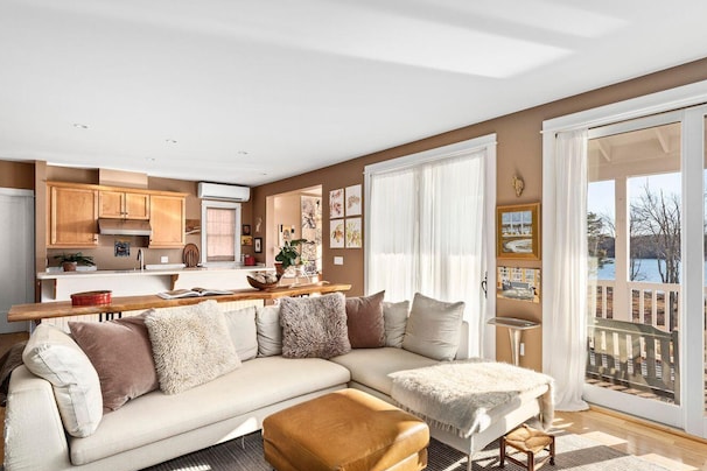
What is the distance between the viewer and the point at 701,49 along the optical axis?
2496 mm

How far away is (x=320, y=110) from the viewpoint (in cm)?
353

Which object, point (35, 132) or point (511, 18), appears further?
point (35, 132)

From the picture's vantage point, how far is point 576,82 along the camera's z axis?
2981 mm

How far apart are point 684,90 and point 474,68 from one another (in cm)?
143

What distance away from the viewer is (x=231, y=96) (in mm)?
3187

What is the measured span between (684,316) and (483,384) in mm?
1555

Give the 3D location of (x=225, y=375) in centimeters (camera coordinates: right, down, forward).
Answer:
(-89, 98, 267)

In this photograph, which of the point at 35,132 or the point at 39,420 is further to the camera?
the point at 35,132

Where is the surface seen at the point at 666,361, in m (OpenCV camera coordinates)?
(2.33, 0.94, 2.91)

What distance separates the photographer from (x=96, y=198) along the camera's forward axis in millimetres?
6088

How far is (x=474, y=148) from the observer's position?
396 cm

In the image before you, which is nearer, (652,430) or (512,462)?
(512,462)

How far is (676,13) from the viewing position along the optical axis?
6.82 feet

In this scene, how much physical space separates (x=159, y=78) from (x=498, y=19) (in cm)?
231

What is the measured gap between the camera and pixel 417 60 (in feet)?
8.45

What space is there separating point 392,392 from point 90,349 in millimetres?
1850

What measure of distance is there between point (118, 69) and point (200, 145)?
2.12m

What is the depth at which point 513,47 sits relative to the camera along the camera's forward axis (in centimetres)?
243

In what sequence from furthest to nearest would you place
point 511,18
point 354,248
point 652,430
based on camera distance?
point 354,248
point 652,430
point 511,18

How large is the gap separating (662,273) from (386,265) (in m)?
2.80

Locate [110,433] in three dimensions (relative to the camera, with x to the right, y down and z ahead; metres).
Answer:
(-1.23, 1.00, 1.93)

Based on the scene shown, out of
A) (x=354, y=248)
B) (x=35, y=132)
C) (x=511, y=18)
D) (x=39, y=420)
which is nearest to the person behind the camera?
(x=39, y=420)
